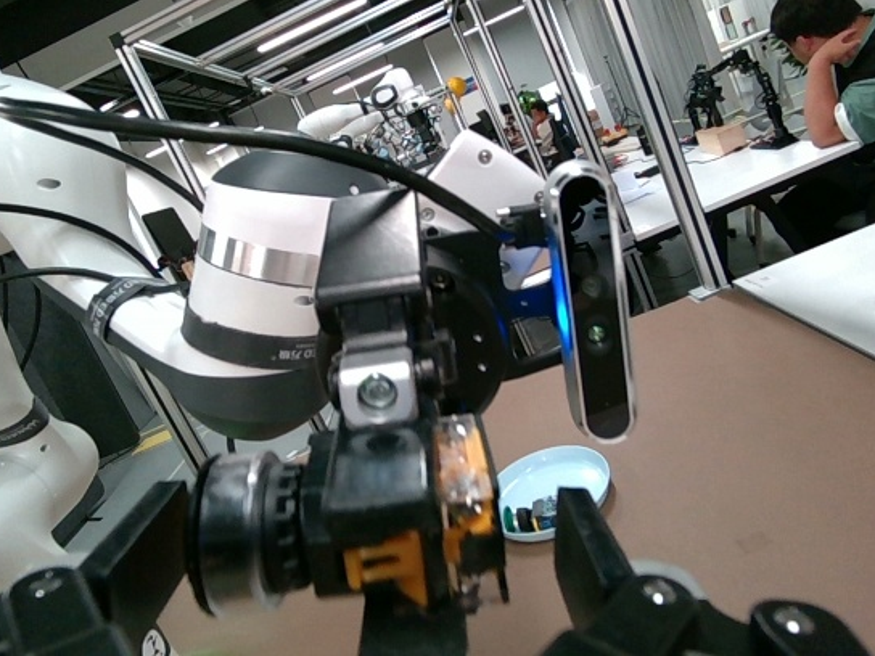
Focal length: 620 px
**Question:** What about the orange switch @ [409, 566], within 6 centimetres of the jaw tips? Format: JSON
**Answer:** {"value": true}

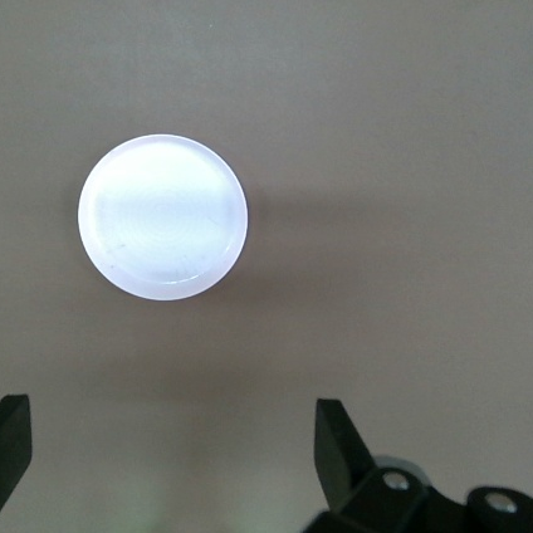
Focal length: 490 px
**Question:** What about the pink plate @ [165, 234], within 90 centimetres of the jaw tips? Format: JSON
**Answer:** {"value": true}

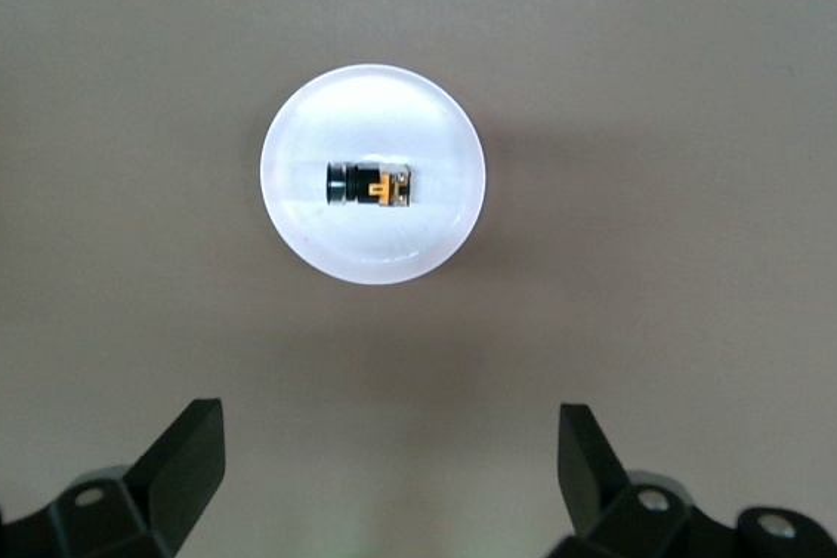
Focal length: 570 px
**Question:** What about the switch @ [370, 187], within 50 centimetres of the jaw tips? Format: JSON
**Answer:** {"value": true}

